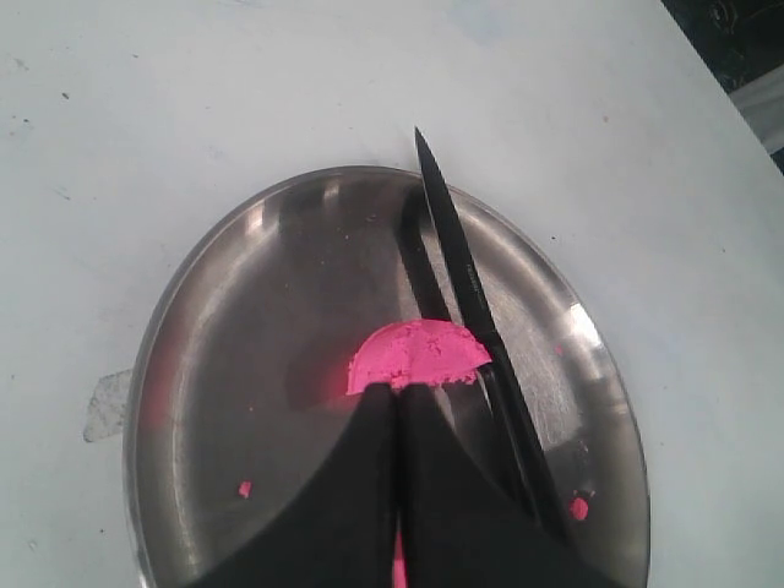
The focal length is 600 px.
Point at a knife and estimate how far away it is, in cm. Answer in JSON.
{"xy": [532, 486], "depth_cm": 27.9}
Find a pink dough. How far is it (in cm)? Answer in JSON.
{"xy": [429, 352], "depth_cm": 26.0}
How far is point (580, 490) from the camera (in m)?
0.305
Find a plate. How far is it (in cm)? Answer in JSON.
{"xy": [327, 257], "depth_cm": 28.6}
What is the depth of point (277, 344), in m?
0.254
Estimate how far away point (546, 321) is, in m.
0.339
